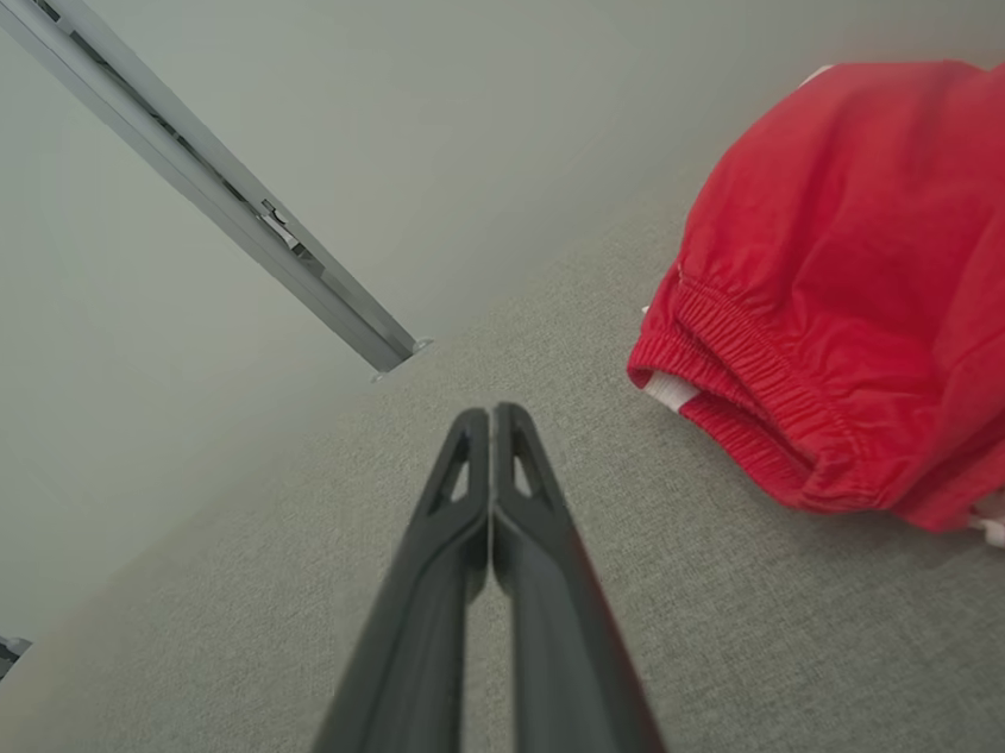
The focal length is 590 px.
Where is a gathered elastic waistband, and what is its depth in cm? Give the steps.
Location: (747, 374)
Opposite edges: (679, 331), (879, 507)
Size in the image = sqrt((879 - 679)**2 + (507 - 331)**2) = 266 px
True size ~ 9.1 cm
Distance from the camera = focal length * true size / size in the image = 590 * 9.1 / 266 = 20.2 cm
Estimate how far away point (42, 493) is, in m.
0.91
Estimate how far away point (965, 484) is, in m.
0.15
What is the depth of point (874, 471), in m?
0.16
